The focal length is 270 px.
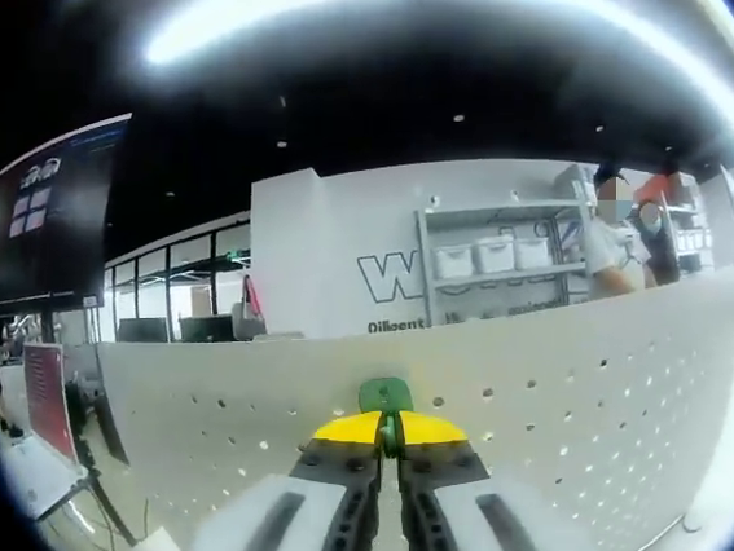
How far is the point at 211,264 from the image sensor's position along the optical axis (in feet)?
11.785

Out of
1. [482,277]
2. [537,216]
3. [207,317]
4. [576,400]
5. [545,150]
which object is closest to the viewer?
[576,400]

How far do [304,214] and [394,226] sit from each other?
0.909 m

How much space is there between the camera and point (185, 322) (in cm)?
315.6

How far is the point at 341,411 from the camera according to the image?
126 mm

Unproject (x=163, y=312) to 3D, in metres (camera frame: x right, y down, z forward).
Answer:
(-3.444, 0.580, 3.658)

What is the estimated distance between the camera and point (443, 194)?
2643 millimetres

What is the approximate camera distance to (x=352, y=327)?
2.655m

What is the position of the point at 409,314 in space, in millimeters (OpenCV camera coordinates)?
(408, 378, 2588)

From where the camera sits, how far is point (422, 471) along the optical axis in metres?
0.063

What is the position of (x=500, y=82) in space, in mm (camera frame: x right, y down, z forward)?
(1080, -1655, 1679)

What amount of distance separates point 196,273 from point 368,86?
3514 millimetres

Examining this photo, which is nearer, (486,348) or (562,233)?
(486,348)

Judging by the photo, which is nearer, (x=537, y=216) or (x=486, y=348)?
(x=486, y=348)

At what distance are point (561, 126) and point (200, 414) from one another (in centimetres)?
331.0

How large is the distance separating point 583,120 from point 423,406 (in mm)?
3310

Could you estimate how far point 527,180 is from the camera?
2.498 m

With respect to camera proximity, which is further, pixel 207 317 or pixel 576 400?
pixel 207 317

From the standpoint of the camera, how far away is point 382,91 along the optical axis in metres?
1.905

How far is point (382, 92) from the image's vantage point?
1912 mm

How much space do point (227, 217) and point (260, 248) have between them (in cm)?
147.8

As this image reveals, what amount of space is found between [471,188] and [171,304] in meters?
4.645

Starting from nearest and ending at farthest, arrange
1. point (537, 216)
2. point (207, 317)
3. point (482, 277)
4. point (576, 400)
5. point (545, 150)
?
point (576, 400) → point (482, 277) → point (537, 216) → point (545, 150) → point (207, 317)
